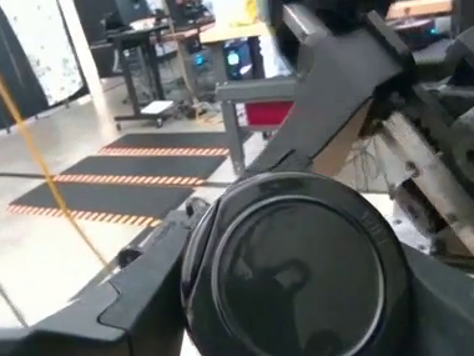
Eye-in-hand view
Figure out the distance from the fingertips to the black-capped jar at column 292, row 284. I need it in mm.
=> 33 millimeters
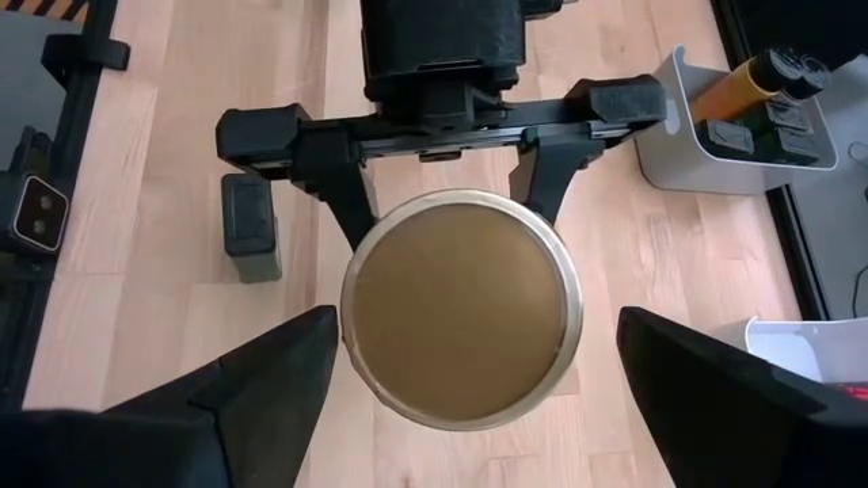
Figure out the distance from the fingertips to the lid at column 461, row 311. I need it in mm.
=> 5 millimeters
